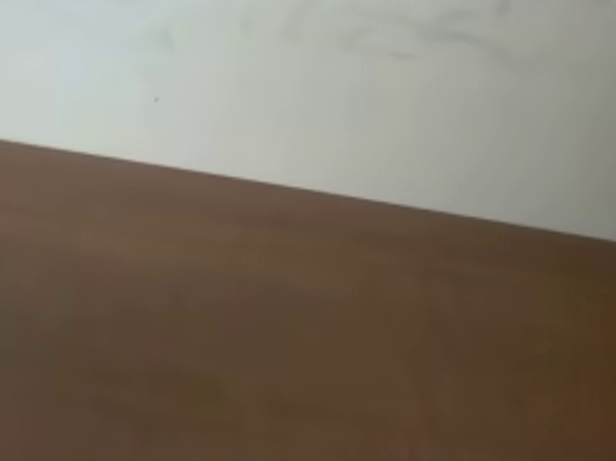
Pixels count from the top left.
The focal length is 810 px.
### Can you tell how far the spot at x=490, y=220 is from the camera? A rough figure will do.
I'd estimate 65 centimeters.

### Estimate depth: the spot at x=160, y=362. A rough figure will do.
About 40 centimeters.

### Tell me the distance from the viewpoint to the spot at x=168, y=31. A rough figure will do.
58 centimeters, roughly.

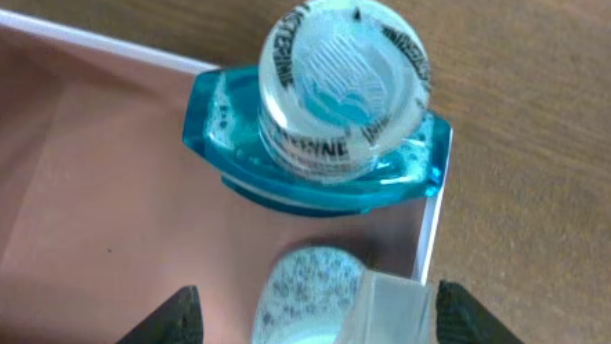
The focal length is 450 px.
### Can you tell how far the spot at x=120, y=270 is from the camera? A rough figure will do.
I'd estimate 24 centimeters.

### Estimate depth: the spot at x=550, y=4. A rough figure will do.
About 28 centimeters.

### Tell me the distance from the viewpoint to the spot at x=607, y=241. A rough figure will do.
26 centimeters, roughly.

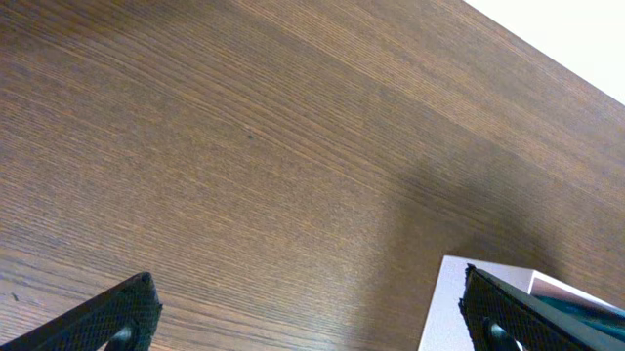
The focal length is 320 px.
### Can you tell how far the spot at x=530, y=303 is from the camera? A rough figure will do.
I'd estimate 7 centimeters.

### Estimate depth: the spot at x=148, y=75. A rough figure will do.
About 26 centimeters.

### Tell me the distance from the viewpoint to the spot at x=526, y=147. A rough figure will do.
37 centimeters, roughly.

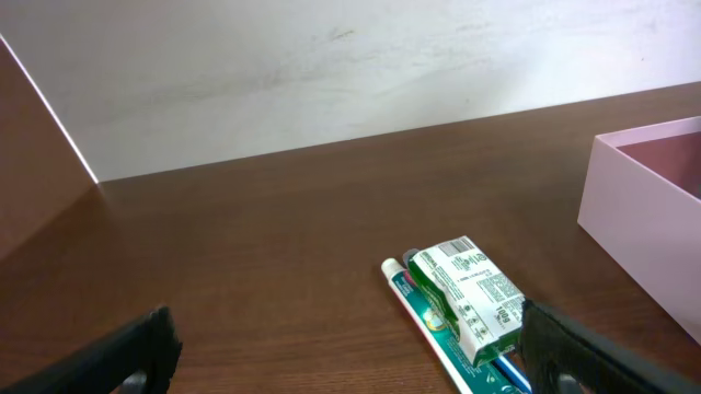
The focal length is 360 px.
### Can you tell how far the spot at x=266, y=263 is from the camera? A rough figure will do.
I'd estimate 39 centimeters.

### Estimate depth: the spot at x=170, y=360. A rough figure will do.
About 9 centimeters.

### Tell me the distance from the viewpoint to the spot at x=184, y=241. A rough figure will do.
45 centimeters, roughly.

